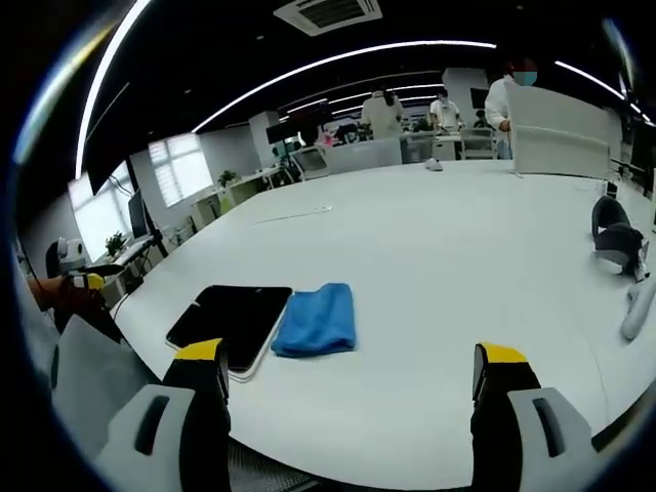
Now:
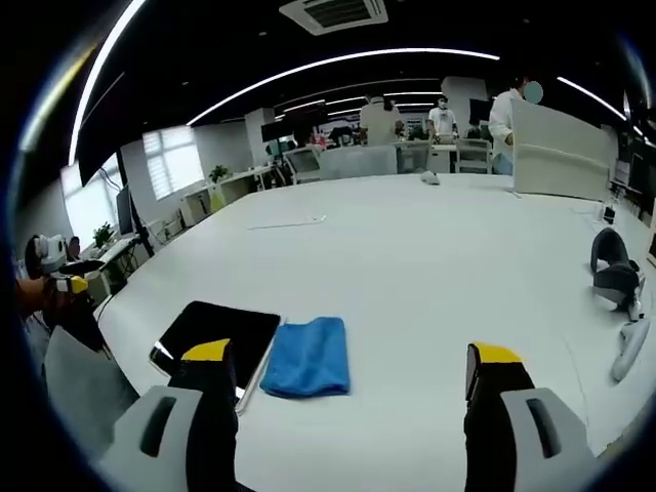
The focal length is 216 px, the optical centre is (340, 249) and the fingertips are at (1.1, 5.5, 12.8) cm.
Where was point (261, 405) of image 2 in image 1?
[271, 367]
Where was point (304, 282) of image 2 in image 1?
[314, 259]
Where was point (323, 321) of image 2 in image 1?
[330, 287]
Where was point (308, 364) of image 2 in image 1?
[316, 324]
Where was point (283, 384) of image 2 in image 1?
[292, 342]
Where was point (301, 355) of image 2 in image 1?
[310, 316]
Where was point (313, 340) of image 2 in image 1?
[320, 303]
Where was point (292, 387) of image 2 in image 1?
[301, 343]
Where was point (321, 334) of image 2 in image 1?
[328, 297]
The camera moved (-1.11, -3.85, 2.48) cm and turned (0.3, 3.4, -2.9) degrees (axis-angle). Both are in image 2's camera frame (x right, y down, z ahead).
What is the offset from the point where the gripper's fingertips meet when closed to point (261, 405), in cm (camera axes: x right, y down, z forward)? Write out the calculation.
Match in image 1: (271, 367)
Lens distortion: too large to triangulate
Depth by eye ~ 17.5 cm
Right of the camera ~ -8.5 cm
Down from the camera ~ 16.8 cm
From the fingertips = (right, down, depth) - fingertips = (-8.5, 16.8, 17.5) - (1.1, 5.5, 12.8) = (-9.6, 11.3, 4.7) cm
Between the fingers? no
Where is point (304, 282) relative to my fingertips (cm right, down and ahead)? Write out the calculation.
Match in image 1: (314, 259)
Lens distortion: small
Without the rotation = (314, 259) rotated by (-0.3, -3.4, 2.9) degrees = (300, 259)
Parallax in y = 259 - 282 = -23 px
Pixels from centre = 259 - 249 = 10 px
Depth = (focal length * move down - pixels from centre * move ahead) / parallax = (216 * (-3.85) - 10 * 2.48) / (-23) = (-831.6 - 24.8) / (-23) = -856.4 / (-23) = 37.2 cm
Right of the camera ~ -6.3 cm
Down from the camera ~ 5.9 cm
From the fingertips = (right, down, depth) - fingertips = (-6.3, 5.9, 37.2) - (1.1, 5.5, 12.8) = (-7.4, 0.4, 24.4) cm
Between the fingers? no
